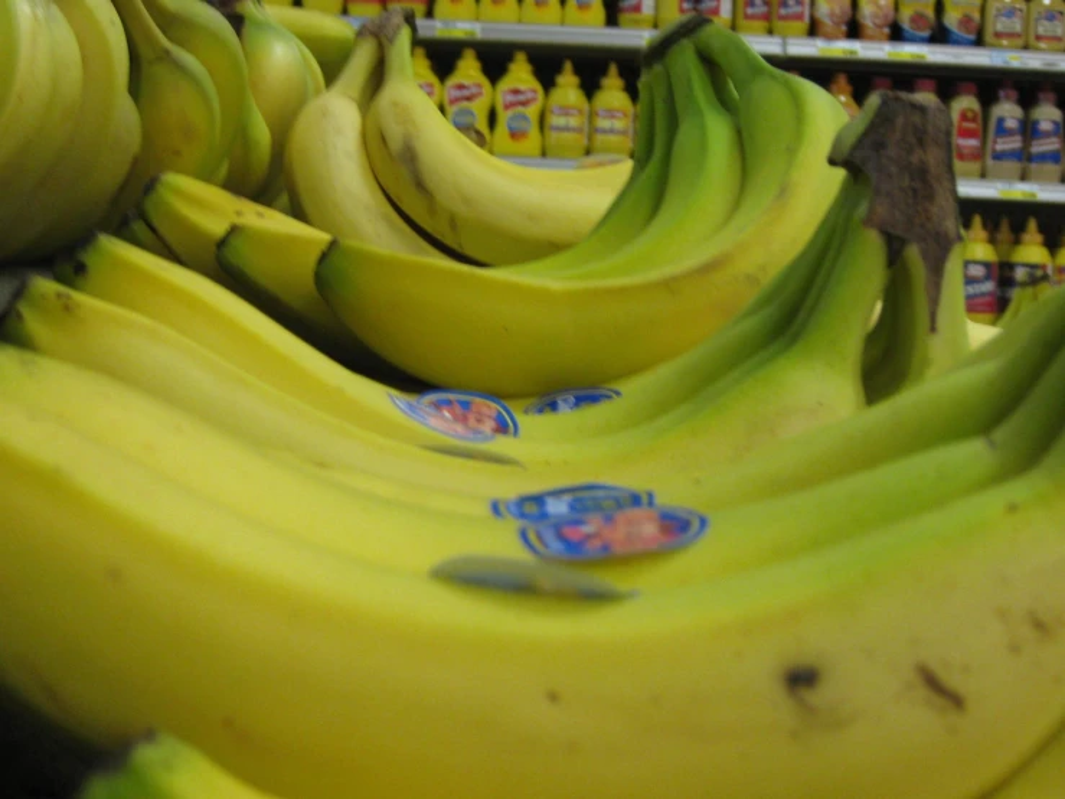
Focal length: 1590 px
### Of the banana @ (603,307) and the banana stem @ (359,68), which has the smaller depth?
The banana

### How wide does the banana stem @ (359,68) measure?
1.6 cm

